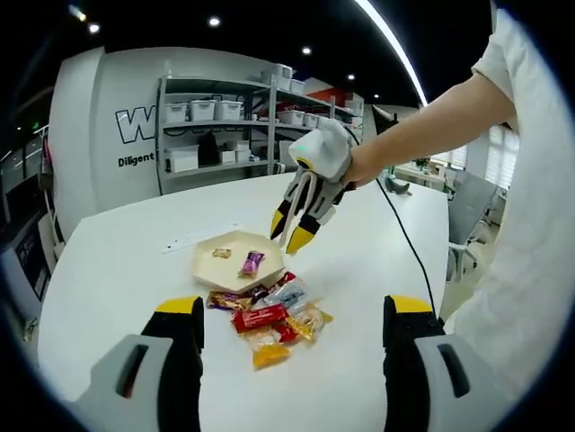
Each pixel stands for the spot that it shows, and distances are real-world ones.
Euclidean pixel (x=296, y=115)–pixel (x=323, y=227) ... 269.7 cm
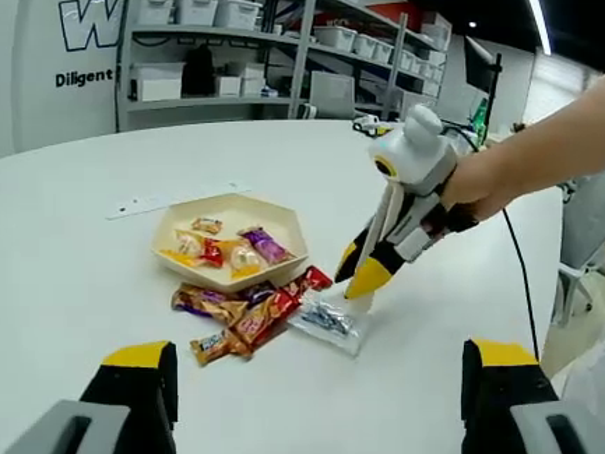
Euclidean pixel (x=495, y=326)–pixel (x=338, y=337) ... 22.6 cm
